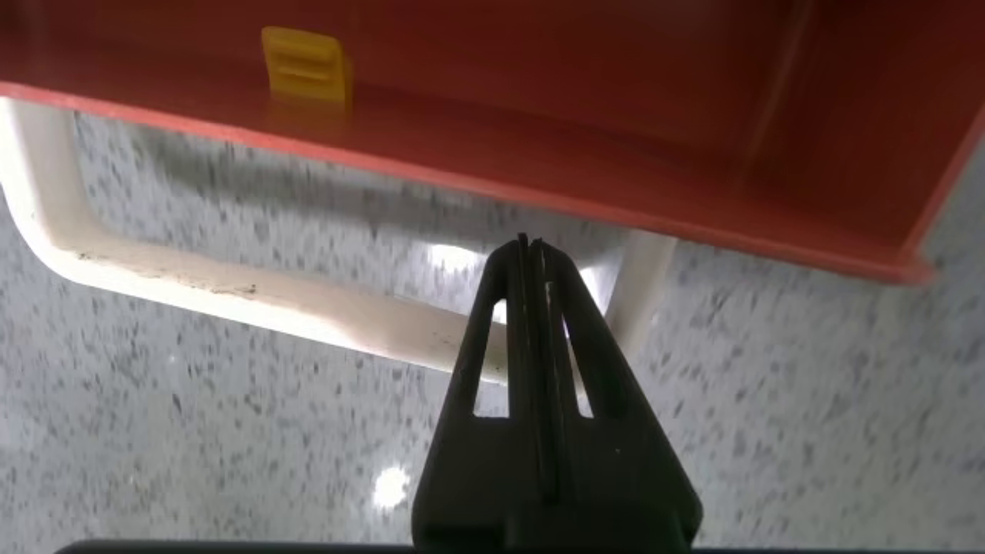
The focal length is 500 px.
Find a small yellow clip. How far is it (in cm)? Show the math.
Pixel: (305, 70)
Edge pixels: (265, 62), (349, 78)
Size in pixels = √((349 − 265)² + (78 − 62)²) = 86 px
Physical size ≈ 1.9 cm
Distance from the camera = focal length × physical size / size in pixels = 500 × 1.9 / 86 = 11.0 cm
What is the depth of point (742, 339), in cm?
14.7
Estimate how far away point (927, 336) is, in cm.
13.8
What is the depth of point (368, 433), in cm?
18.6
